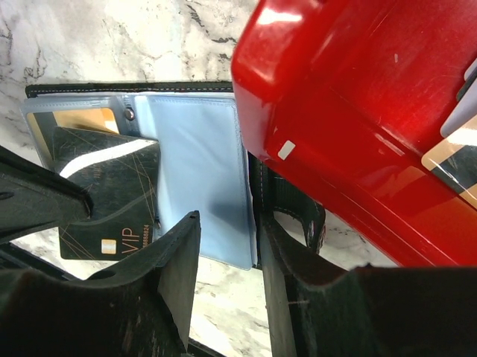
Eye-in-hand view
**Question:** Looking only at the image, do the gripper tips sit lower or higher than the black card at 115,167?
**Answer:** lower

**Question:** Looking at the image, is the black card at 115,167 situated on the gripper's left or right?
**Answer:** left

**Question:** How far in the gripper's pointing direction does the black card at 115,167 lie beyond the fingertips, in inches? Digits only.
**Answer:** 1.1

